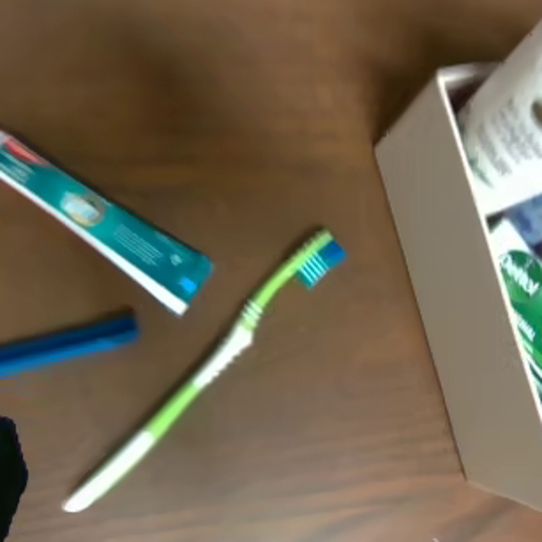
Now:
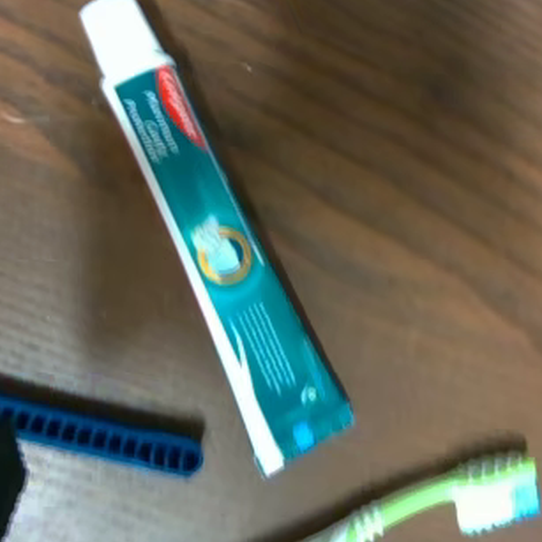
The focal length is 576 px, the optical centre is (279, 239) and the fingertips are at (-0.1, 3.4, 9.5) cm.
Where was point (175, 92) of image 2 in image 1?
[18, 146]
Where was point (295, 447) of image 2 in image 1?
[187, 293]
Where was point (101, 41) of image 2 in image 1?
out of view
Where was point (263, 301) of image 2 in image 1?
[121, 222]
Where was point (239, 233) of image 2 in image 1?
[89, 196]
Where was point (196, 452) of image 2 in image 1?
[132, 323]
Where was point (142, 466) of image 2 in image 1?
[103, 342]
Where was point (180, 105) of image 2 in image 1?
[24, 151]
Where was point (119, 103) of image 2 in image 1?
out of view
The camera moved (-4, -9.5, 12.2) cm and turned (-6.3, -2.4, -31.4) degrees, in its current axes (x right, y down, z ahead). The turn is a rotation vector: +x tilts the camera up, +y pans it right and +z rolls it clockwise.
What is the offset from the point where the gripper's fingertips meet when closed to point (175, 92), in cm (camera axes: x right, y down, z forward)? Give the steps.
Match in image 1: (18, 146)
Lens distortion: small
Without the rotation = (18, 146) rotated by (6.3, 2.4, 31.4) degrees = (141, -35)
Shift in y = -35 - 92 = -127 px
Pixels from centre = -35 - 239 = -274 px
Depth = (focal length · move down - pixels from centre · move ahead) / shift = (576 · (-9.5) - (-274) · 12.2) / (-127) = (-5472 - (-3342.8)) / (-127) = -2129.2 / (-127) = 16.8 cm
Right of the camera = (x - centre x) · depth / focal length = (175 - 279) · 16.8 / 576 = -3.0 cm
Down from the camera = (y - centre y) · depth / focal length = (92 - 239) · 16.8 / 576 = -4.3 cm
From the fingertips = (right, down, depth) - fingertips = (-3.0, -4.3, 16.8) - (-0.1, 3.4, 9.5) = (-2.9, -7.7, 7.3) cm
Would closing now pinch that exact spot? no
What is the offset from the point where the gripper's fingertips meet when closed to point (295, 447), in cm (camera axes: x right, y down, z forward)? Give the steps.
Match in image 1: (187, 293)
Lens distortion: small
Without the rotation = (187, 293) rotated by (6.3, 2.4, 31.4) degrees = (213, 183)
Shift in y = 183 - 447 = -264 px
Pixels from centre = 183 - 239 = -56 px
Depth = (focal length · move down - pixels from centre · move ahead) / shift = (576 · (-9.5) - (-56) · 12.2) / (-264) = (-5472 - (-683.2)) / (-264) = -4788.8 / (-264) = 18.1 cm
Right of the camera = (x - centre x) · depth / focal length = (295 - 279) · 18.1 / 576 = 0.5 cm
Down from the camera = (y - centre y) · depth / focal length = (447 - 239) · 18.1 / 576 = 6.5 cm
From the fingertips = (right, down, depth) - fingertips = (0.5, 6.5, 18.1) - (-0.1, 3.4, 9.5) = (0.6, 3.1, 8.6) cm
Would closing now pinch that exact spot? no
